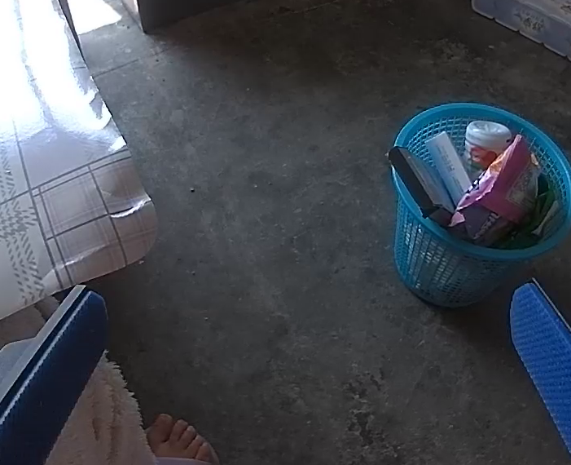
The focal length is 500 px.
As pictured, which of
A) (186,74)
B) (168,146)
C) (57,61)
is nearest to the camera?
(57,61)

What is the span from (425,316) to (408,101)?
0.48 metres

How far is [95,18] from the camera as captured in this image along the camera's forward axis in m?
1.19

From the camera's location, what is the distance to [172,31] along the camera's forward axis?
1144mm

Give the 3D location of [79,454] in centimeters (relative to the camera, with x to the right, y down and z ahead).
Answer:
(-12.1, 13.5, 25.9)

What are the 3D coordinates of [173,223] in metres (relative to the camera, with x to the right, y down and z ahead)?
(-0.188, -0.012, 0.829)

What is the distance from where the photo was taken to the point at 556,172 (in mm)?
609

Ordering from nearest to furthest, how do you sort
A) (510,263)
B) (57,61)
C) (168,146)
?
1. (57,61)
2. (510,263)
3. (168,146)

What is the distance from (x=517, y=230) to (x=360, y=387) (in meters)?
0.30

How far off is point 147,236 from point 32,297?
67mm

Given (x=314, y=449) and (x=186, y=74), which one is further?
(x=186, y=74)

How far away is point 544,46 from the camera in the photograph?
3.650ft

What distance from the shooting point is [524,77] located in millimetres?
1045

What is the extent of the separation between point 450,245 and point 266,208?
0.38m

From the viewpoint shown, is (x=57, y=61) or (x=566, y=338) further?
(x=57, y=61)

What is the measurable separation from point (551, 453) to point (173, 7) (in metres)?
1.21

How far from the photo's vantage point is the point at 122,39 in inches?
44.51

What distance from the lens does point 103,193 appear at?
244 mm

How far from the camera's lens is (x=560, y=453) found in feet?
1.95

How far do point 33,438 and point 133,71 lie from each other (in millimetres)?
1098

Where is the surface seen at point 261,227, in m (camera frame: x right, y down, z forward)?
(-0.040, -0.008, 0.827)

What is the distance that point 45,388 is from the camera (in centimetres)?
8.9
